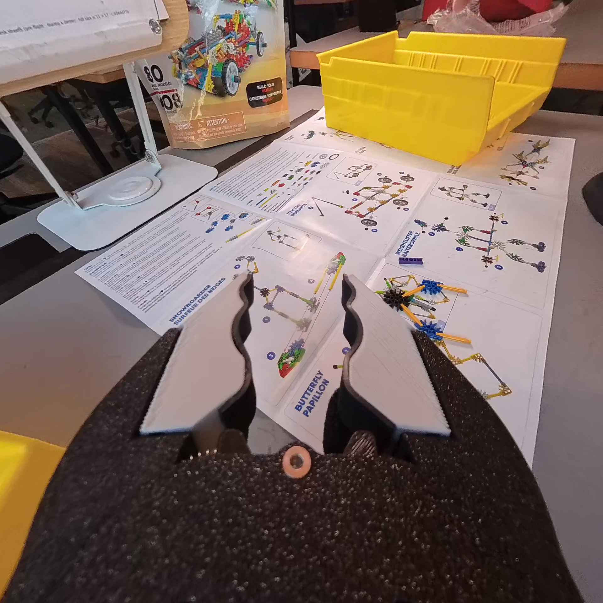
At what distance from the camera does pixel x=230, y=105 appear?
17.0 inches
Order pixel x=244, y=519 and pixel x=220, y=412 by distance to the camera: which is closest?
Pixel x=244, y=519
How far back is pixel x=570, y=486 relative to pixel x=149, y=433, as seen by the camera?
3.2 inches
